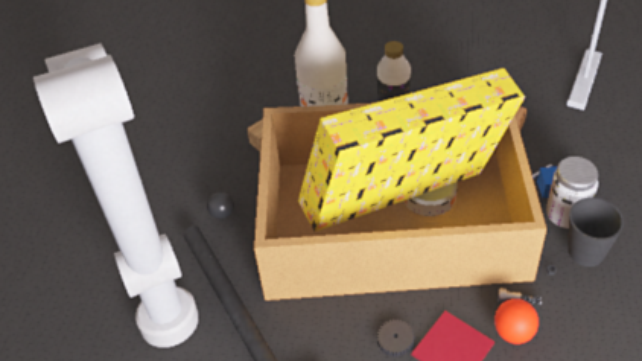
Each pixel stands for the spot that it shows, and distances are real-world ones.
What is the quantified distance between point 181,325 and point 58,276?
22.3 centimetres

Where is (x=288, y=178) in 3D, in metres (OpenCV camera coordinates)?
(-0.050, -0.004, 1.219)

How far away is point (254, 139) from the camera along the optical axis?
1257mm

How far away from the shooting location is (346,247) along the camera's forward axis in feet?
3.253

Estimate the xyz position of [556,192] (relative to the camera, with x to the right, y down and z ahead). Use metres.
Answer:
(0.345, 0.019, 1.078)

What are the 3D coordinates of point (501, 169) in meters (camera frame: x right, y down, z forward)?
(0.290, -0.017, 1.186)

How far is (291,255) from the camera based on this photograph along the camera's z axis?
1001 millimetres

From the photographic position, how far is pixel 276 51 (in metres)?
1.440

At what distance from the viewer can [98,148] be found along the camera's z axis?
2.266ft

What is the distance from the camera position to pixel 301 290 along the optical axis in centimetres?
106.2

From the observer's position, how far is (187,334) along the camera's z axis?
1.042 metres

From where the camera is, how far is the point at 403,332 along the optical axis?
1.014 m

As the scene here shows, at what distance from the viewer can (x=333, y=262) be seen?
1.016 metres
